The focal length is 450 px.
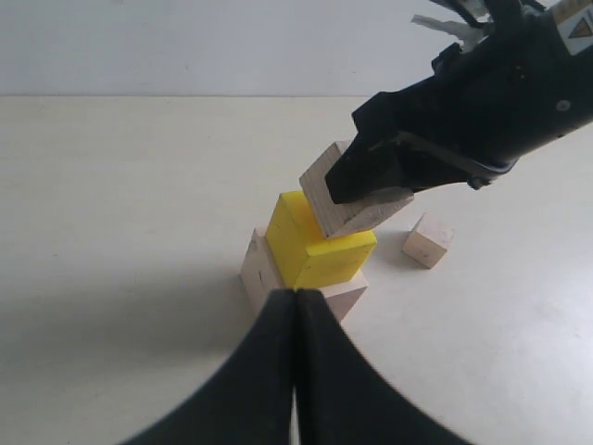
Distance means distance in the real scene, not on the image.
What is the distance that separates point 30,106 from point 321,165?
405mm

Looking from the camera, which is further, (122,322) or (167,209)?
(167,209)

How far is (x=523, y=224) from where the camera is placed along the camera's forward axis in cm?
62.2

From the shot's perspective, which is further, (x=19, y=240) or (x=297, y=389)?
(x=19, y=240)

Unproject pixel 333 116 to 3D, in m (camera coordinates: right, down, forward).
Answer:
(0.057, -0.126, 0.670)

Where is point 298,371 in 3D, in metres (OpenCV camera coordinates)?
(0.001, 0.036, 0.099)

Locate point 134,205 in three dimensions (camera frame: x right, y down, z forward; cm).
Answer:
(-16.7, 0.3, 47.9)

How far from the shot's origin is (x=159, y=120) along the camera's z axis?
0.570m

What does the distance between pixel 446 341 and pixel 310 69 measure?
39.6cm

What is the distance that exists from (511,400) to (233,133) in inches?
16.85

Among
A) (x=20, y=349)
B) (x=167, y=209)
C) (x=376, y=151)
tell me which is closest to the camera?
(x=376, y=151)

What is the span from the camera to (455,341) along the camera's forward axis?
474mm

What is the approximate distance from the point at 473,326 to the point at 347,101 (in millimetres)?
374

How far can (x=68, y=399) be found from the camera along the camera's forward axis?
351 mm

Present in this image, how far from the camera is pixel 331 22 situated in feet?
1.950

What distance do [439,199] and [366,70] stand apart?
0.731ft

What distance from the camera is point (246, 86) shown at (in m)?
0.634

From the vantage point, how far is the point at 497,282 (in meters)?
0.543

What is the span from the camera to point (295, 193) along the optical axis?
35.6cm

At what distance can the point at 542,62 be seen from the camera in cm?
21.0

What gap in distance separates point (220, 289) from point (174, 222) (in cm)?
9.2

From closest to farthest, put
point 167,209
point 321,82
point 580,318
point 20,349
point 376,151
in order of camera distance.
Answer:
point 376,151
point 20,349
point 167,209
point 580,318
point 321,82

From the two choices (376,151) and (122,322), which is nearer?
(376,151)
